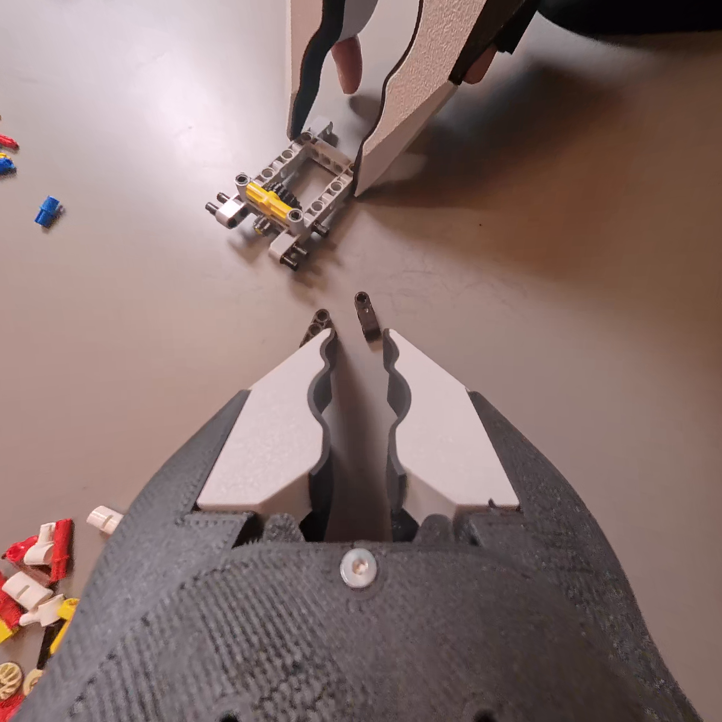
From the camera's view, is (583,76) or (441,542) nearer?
(441,542)

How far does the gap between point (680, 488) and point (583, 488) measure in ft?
0.154

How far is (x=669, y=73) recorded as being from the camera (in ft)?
0.617

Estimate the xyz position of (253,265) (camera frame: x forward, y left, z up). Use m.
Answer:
(0.162, 0.058, 0.051)

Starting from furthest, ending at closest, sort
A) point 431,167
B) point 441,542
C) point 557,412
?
point 431,167
point 557,412
point 441,542

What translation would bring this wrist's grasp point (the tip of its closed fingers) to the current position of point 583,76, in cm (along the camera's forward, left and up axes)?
(3.4, -13.7, 16.1)

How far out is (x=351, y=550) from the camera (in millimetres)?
52

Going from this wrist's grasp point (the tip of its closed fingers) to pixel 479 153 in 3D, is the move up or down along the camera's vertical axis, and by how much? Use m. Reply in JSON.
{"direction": "up", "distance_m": 0.106}

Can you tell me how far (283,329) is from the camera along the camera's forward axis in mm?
157

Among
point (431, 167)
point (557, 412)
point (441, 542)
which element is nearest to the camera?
point (441, 542)

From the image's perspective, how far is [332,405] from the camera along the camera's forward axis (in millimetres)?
151

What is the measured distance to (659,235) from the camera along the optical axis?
0.169m

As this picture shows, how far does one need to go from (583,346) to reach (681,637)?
0.136m

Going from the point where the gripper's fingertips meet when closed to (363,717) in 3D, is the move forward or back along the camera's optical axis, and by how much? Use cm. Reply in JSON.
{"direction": "back", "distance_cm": 11.6}

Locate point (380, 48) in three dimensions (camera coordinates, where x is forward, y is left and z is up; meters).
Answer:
(0.188, -0.012, 0.193)

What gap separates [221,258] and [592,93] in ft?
0.794

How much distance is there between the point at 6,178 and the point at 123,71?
9.1 cm

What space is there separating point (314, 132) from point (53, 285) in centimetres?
16.0

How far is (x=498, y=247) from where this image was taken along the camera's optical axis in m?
0.167

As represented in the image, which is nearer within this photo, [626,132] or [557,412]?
[557,412]

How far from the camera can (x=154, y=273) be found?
160 millimetres

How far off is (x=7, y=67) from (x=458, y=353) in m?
0.311

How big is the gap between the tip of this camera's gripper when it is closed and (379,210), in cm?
7.3

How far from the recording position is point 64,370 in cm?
15.0

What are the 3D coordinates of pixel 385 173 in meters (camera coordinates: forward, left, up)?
(0.173, -0.014, 0.107)

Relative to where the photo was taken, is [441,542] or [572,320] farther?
[572,320]

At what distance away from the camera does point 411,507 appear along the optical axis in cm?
7.2
